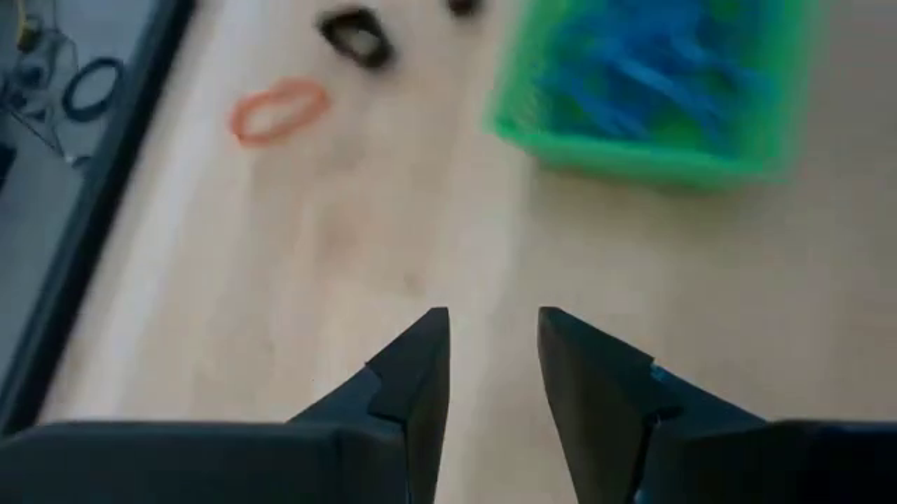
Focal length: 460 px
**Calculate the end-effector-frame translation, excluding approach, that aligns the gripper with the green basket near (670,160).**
right by 0.074 metres; up by 0.031 metres

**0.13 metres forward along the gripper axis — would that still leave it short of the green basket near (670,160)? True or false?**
false

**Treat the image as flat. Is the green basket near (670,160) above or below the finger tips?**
above

